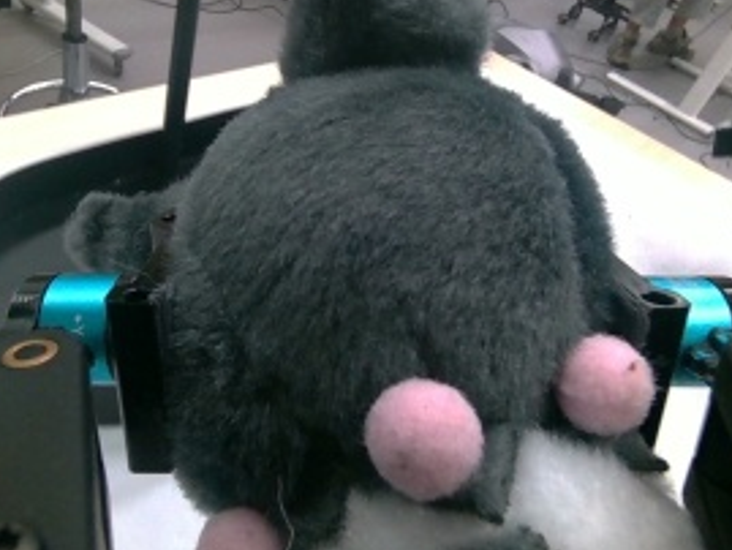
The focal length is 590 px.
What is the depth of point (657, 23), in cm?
309.4
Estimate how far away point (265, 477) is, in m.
0.075
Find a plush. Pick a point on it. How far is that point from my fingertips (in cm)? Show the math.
Where the fingertips would meet: at (366, 279), depth ≈ 11.4 cm
Plush: at (409, 385), depth ≈ 6.6 cm
Forward = object depth - fingertip depth = 6.6 - 11.4 = -4.8 cm
Right of the fingertips ≈ 0.1 cm
Down from the fingertips ≈ 0.9 cm
Straight-line distance = √(forward² + right² + down²) = √((-4.8)² + 0.1² + 0.9²) = 4.9 cm
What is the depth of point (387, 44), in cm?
9.0
